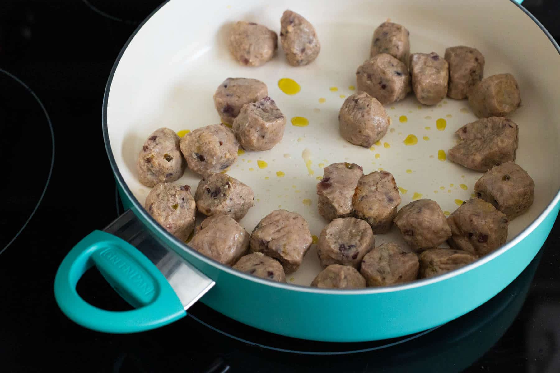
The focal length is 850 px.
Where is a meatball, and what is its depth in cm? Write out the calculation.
Pixel: (485, 144)
Endpoints: (449, 158), (518, 131)
Size in pixels = sqrt((518 - 449)^2 + (158 - 131)^2) = 74 px
Real size: about 4.4 cm
Depth = focal length * real size / size in pixels = 850 * 4.4 / 74 = 50.5 cm
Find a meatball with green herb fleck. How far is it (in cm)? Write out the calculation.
Pixel: (161, 158)
Endpoints: (151, 186), (170, 129)
Size in pixels = sqrt((170 - 151)^2 + (186 - 129)^2) = 60 px
Real size: about 3.5 cm
Depth = focal length * real size / size in pixels = 850 * 3.5 / 60 = 49.6 cm
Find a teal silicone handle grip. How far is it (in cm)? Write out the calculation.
Pixel: (123, 281)
Endpoints: (62, 263), (184, 315)
Size in pixels = sqrt((184 - 62)^2 + (315 - 263)^2) = 133 px
Real size: about 6.4 cm
Depth = focal length * real size / size in pixels = 850 * 6.4 / 133 = 40.9 cm
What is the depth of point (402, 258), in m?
0.441
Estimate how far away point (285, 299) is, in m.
0.399
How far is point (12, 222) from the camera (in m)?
0.484
